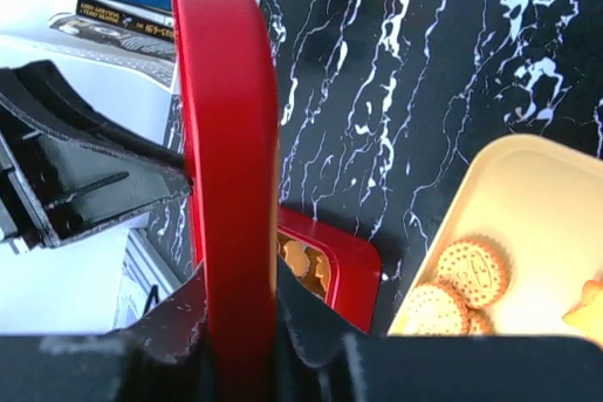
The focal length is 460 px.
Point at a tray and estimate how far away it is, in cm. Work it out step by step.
Position in the image: (534, 195)
Edge pixels: (494, 323), (579, 153)
Apparent span = √((579 − 494)² + (323 − 153)²) = 190 px
True span ≈ 12.4 cm
Depth = focal length × true span / apparent span = 460 × 12.4 / 190 = 30.0 cm
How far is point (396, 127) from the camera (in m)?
0.387
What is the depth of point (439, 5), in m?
0.354
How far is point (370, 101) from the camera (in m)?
0.410
